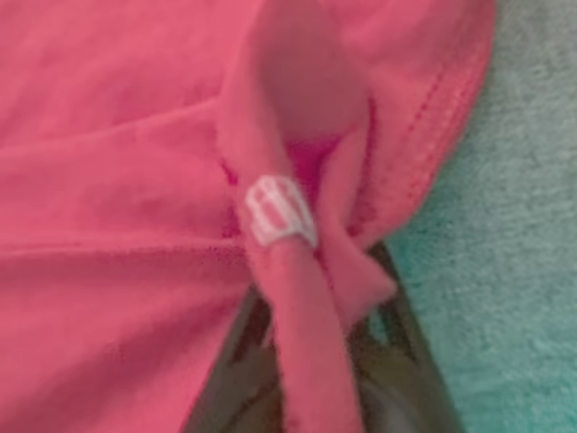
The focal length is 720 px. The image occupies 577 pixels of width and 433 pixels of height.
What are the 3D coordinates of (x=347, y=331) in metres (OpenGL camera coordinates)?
(0.007, -0.014, -0.085)

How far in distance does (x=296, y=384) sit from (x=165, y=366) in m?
0.027

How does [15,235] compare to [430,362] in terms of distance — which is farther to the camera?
[15,235]

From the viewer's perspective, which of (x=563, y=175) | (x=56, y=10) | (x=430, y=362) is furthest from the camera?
(x=56, y=10)

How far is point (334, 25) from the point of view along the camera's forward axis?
4.29 inches

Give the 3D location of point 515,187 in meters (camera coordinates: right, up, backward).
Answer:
(0.032, 0.004, -0.100)

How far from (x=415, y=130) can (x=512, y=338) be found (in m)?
0.032

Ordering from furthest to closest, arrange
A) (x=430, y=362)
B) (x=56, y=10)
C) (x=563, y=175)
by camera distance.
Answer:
(x=56, y=10), (x=563, y=175), (x=430, y=362)

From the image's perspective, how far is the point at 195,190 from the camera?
10.3 cm

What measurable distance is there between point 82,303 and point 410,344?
0.047 metres

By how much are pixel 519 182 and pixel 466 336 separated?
23 millimetres

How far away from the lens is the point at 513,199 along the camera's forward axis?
3.91 inches

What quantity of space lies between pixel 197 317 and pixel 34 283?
2.5 cm

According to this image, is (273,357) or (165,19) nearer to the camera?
(273,357)

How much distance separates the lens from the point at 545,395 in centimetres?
8.9

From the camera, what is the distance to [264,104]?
0.093m

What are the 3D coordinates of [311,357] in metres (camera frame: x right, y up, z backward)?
(0.002, -0.015, -0.077)

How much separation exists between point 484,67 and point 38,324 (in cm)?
7.4

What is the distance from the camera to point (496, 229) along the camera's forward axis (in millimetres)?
98

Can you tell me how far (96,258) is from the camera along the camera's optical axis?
10.1cm

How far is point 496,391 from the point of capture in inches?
3.55

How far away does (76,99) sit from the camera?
0.116 m

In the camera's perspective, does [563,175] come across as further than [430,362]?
Yes
